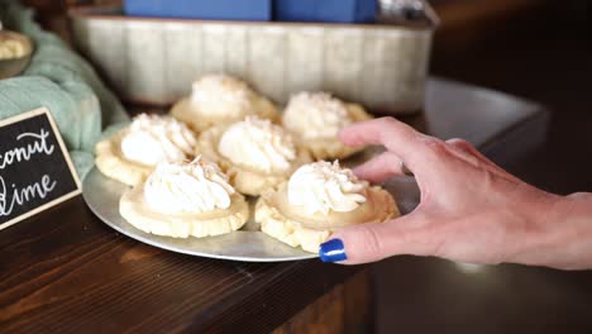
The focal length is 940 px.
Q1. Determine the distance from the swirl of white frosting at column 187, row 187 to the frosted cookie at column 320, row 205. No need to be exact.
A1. 81 millimetres.

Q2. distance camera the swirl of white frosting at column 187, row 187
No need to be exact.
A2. 566 millimetres.

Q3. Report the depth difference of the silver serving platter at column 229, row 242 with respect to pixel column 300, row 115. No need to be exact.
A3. -149 millimetres.

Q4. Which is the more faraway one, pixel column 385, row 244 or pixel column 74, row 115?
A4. Pixel column 74, row 115.

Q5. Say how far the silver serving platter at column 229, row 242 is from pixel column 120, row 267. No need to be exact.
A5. 65 millimetres.

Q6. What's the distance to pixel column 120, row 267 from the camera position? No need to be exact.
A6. 544 millimetres.

